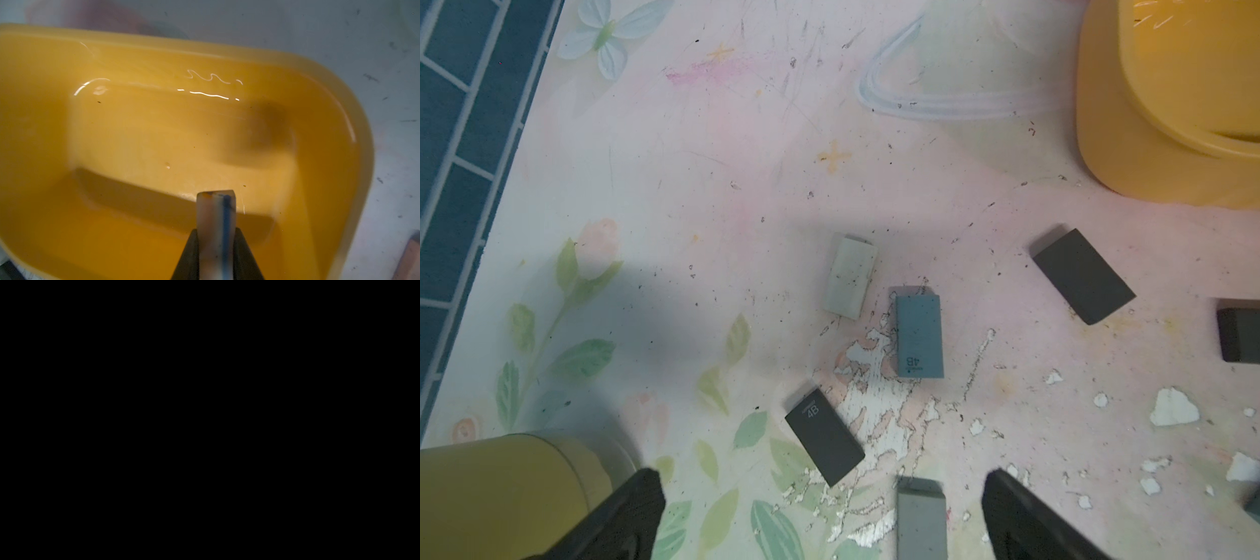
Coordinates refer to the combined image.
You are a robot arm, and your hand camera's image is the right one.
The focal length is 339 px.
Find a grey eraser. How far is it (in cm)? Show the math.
Location: (921, 515)
Edge pixels: (896, 518), (946, 517)
Apparent size = √((946 - 896)² + (518 - 517)²) = 50 px
Physical size ≈ 2.5 cm
Distance = focal length · physical size / apparent size = 339 · 2.5 / 50 = 16.9 cm
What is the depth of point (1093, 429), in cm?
17.4
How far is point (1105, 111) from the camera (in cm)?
16.3
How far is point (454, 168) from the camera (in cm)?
31.3
